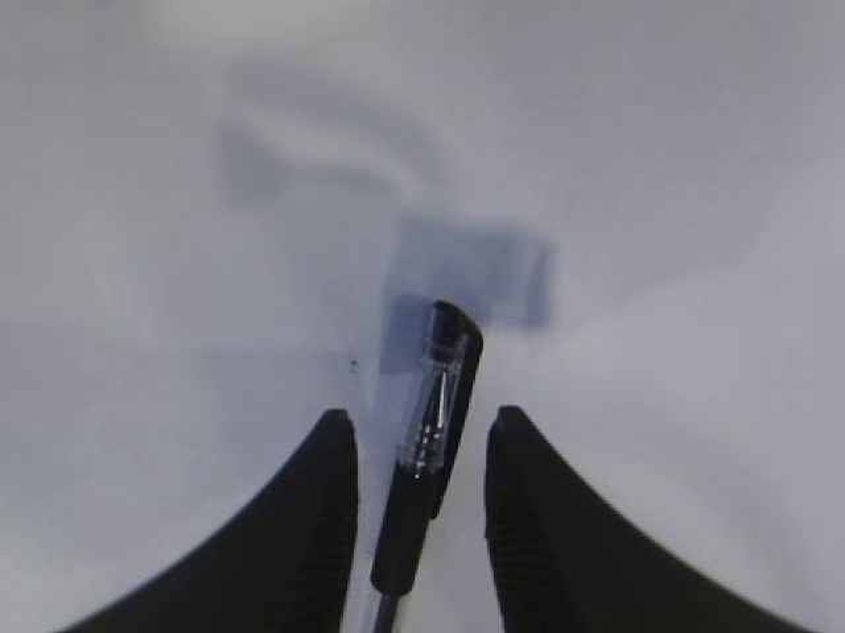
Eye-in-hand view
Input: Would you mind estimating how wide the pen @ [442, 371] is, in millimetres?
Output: I'd say 12 mm.
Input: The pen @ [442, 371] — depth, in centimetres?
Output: Looks like 13.5 cm.
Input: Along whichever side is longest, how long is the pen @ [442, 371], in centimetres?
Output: I make the pen @ [442, 371] about 6.7 cm.
